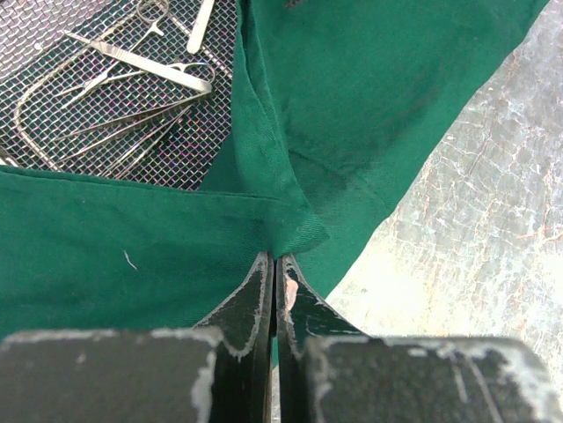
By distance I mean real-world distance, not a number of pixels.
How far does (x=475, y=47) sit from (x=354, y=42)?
97 millimetres

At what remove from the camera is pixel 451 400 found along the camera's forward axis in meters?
0.030

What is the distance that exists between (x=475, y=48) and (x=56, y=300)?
1.154 ft

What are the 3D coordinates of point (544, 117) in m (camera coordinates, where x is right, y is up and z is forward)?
(0.264, 0.094, 0.380)

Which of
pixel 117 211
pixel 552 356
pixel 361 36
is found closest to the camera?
pixel 117 211

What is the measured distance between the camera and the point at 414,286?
32.8 cm

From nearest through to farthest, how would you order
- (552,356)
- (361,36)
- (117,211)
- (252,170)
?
(252,170) → (117,211) → (361,36) → (552,356)

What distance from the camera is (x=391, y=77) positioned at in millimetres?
301

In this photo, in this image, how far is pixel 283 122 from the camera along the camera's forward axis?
11.21 inches

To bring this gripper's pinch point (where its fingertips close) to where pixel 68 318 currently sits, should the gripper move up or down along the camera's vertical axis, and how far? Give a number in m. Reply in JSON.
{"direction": "down", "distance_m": 0.044}

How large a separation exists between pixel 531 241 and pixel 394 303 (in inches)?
5.94

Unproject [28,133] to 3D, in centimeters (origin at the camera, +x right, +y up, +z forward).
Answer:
(-19.6, 6.0, 29.1)

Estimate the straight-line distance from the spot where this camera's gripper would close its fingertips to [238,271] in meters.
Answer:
0.066

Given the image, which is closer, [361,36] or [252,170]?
[252,170]

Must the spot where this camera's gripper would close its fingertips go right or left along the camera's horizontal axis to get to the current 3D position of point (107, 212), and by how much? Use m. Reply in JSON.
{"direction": "left", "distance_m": 0.093}

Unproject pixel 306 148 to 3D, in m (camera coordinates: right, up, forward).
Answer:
(0.018, 0.045, 0.273)

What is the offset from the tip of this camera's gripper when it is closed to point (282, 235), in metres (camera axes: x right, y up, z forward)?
(0.003, 0.009, 0.010)

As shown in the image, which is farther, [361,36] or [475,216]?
[475,216]

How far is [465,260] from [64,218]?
31.7cm

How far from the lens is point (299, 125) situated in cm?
28.5

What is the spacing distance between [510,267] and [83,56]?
416 mm

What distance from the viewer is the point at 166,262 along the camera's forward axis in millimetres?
215

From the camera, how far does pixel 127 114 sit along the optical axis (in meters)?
0.306

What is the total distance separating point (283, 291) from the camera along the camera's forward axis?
10.2 cm

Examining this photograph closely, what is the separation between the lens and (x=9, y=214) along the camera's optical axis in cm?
21.2

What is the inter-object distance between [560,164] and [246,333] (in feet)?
1.374

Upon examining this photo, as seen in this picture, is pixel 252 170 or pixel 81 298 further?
pixel 81 298
